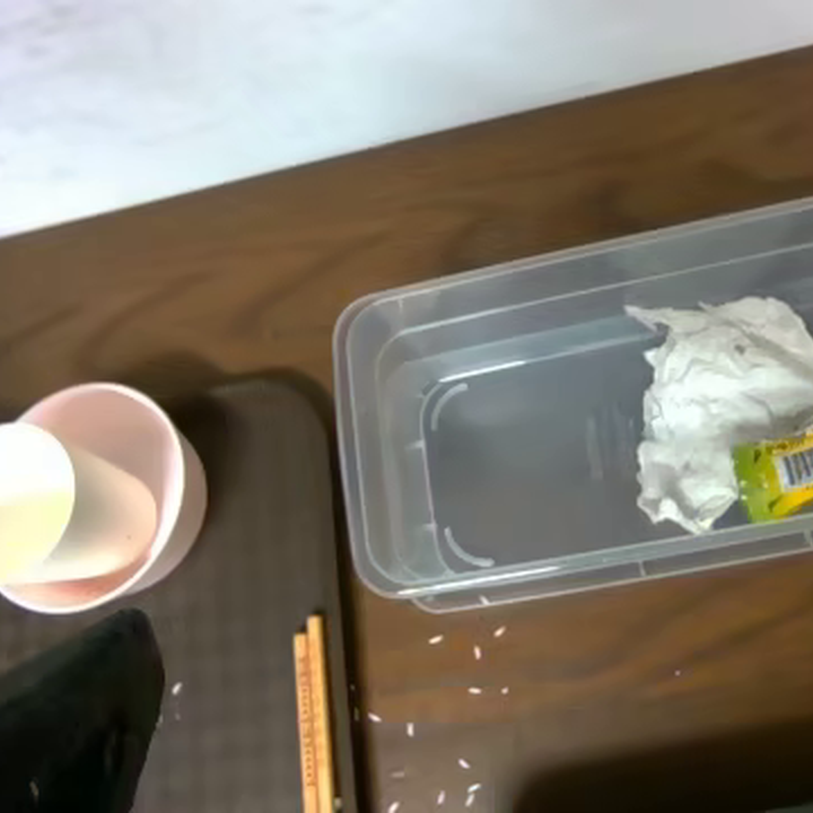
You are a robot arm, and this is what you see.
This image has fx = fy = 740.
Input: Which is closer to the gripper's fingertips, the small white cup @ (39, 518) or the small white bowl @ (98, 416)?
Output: The small white cup
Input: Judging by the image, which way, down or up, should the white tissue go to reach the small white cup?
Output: Down
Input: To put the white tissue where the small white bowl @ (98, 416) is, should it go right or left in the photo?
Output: Left
